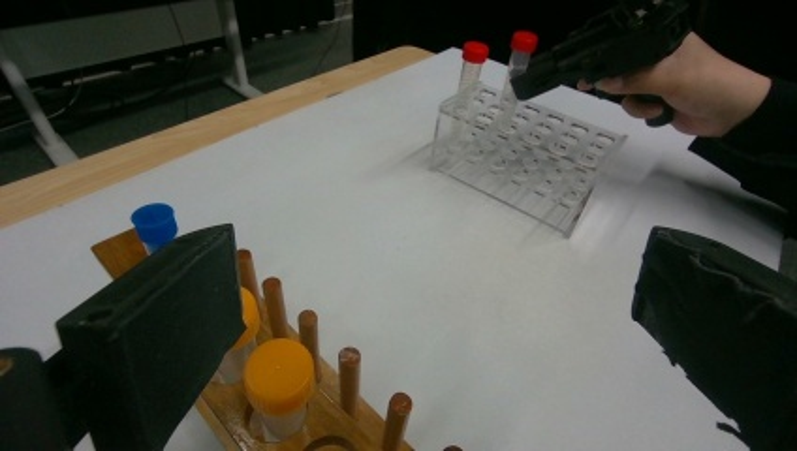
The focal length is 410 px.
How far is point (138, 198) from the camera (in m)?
0.364
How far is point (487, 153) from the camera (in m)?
0.375
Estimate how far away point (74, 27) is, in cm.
134.5
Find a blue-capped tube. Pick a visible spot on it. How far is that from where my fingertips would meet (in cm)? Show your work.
Where the fingertips would meet: pixel (433, 253), depth ≈ 11.4 cm
Blue-capped tube: pixel (156, 224), depth ≈ 17.1 cm
Ahead = object depth - fingertip depth = 17.1 - 11.4 = 5.7 cm
Right of the fingertips ≈ -11.2 cm
Down from the fingertips ≈ -0.8 cm
Distance = sqrt(ahead^2 + right^2 + down^2) = sqrt(5.7^2 + (-11.2)^2 + (-0.8)^2) = 12.6 cm
